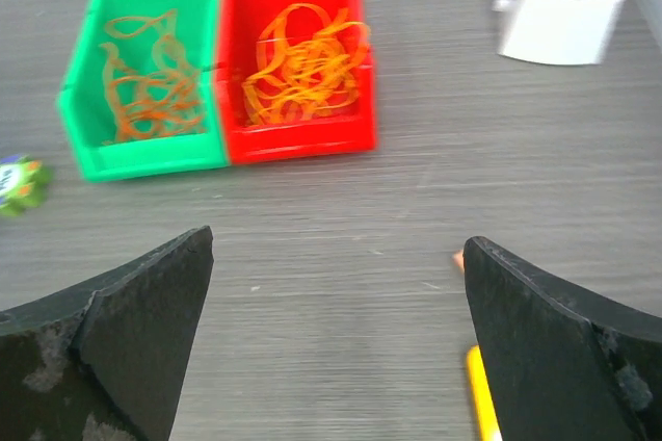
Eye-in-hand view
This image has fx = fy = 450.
How far are the tips of the gripper jaws from the green bin at (193, 152)? No need to be exact.
25 centimeters
